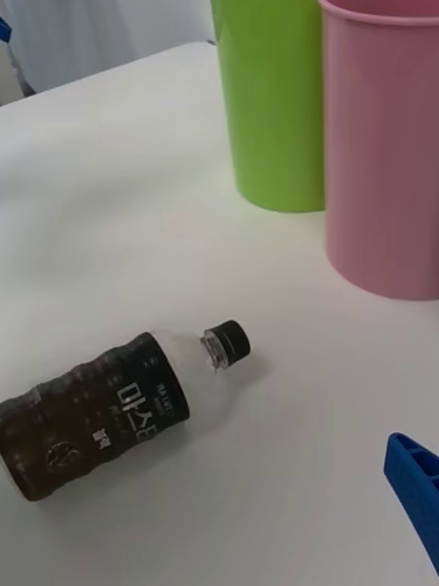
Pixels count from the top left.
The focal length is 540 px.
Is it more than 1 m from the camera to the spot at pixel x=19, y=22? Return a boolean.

true

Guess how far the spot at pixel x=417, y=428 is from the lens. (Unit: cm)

roughly 37.1 cm

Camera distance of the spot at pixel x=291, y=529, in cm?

roughly 32.9 cm

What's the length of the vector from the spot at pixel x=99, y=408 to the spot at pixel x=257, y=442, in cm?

roughly 11.3 cm

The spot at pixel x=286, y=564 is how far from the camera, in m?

roughly 0.313 m

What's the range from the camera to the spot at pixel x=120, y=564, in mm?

roughly 322 mm

